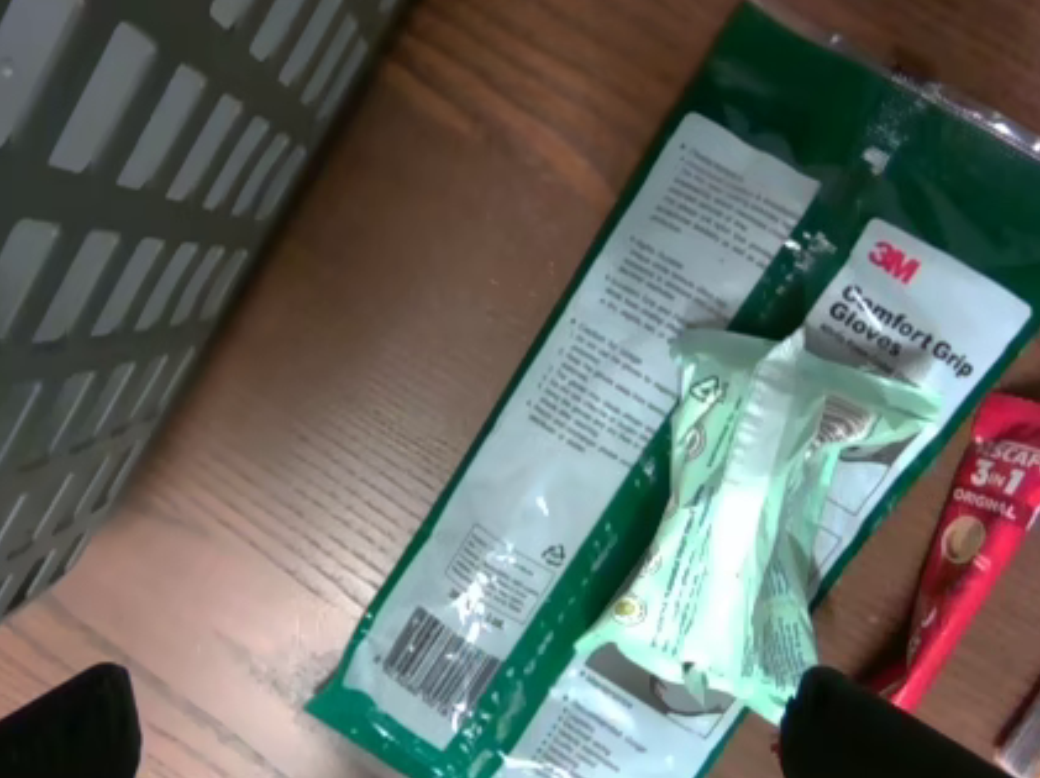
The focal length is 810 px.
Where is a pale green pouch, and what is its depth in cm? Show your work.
Location: (707, 621)
Opposite edges: (689, 693), (813, 357)
Apparent size = √((813 - 689)² + (693 - 357)²) = 358 px
Physical size ≈ 11.5 cm
Distance from the camera = focal length × physical size / apparent size = 810 × 11.5 / 358 = 26.0 cm
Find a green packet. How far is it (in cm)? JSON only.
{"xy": [851, 213], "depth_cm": 26.1}
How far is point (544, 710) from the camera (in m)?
0.292
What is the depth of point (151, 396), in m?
0.252
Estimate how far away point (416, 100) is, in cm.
29.0
